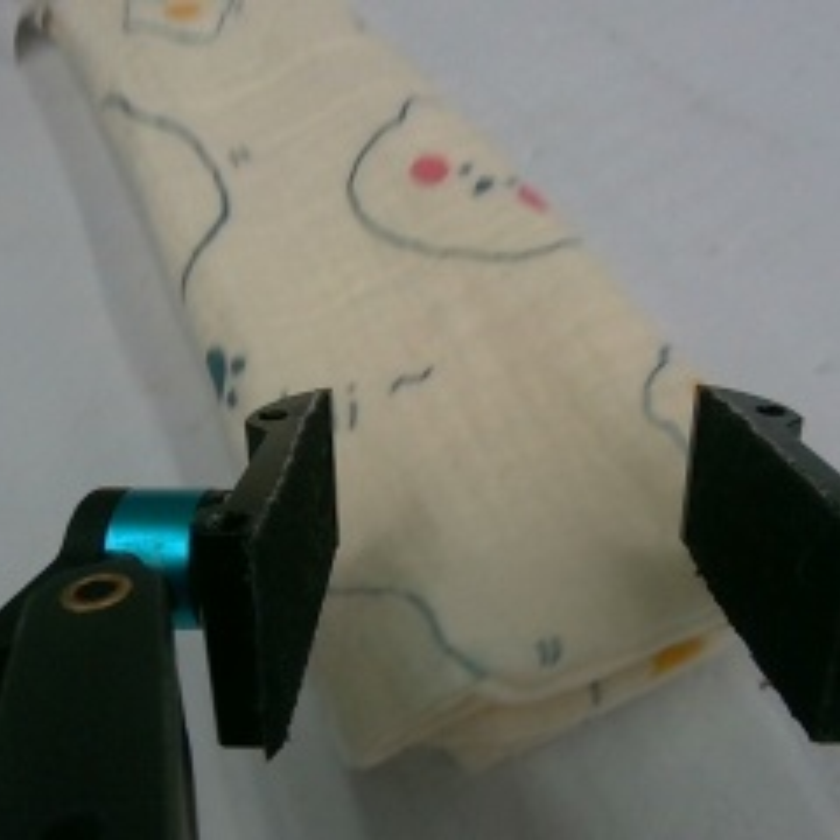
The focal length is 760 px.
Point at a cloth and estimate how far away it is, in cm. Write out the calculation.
Location: (390, 281)
Edge pixels: (223, 403), (585, 254)
Span in pixels = sqrt((585 - 223)^2 + (403 - 254)^2) = 391 px
Actual span ≈ 6.3 cm
Distance = focal length * actual span / span in pixels = 760 * 6.3 / 391 = 12.2 cm
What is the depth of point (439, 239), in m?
0.133
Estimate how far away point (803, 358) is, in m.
0.140
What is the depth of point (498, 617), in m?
0.090
